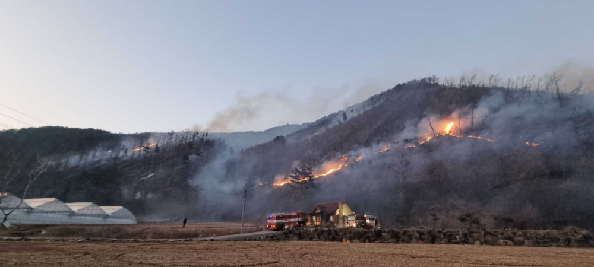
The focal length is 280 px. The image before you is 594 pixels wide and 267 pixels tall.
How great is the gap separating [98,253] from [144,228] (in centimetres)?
2930

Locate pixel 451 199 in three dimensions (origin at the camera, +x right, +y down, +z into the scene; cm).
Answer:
(3866, 1655, 7119)

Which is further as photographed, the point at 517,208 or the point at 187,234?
the point at 517,208

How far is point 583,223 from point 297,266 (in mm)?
66155

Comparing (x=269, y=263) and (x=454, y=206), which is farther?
(x=454, y=206)

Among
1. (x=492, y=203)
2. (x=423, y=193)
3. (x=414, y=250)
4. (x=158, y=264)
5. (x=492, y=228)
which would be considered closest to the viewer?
(x=158, y=264)

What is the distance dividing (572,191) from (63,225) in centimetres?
10079

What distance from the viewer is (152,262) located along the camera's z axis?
16.8 metres

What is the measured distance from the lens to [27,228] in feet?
138

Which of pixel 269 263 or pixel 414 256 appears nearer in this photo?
pixel 269 263

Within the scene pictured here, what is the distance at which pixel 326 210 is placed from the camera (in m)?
72.2

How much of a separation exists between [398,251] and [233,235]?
913 inches

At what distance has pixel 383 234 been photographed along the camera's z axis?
36531 mm

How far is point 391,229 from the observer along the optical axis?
121 feet

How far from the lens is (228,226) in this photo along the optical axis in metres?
56.1

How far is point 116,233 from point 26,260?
28.3m

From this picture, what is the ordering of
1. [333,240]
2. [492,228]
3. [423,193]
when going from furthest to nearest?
[423,193]
[492,228]
[333,240]

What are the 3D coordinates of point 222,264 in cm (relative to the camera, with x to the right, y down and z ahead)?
(-421, 743, 1609)

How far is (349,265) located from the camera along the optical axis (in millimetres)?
16125

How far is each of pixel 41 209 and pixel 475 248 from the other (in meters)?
90.3

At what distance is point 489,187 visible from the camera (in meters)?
72.4

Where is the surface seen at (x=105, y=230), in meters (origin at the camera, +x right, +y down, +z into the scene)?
(-28.59, 14.50, 42.53)

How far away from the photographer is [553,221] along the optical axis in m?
54.5
